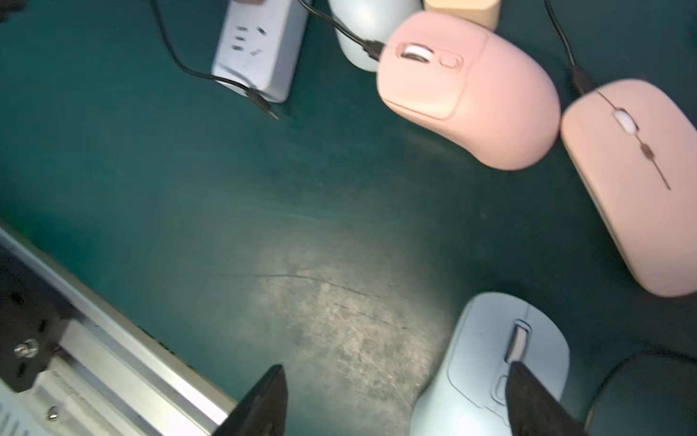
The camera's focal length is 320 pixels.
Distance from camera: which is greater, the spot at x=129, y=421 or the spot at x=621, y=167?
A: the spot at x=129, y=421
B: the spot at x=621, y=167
A

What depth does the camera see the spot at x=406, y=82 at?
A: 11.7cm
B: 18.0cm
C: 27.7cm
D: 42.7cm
B

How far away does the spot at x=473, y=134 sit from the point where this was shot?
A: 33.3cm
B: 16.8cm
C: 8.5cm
B

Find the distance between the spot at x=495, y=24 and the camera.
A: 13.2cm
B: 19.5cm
B

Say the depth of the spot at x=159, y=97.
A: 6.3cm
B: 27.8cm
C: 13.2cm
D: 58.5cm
B

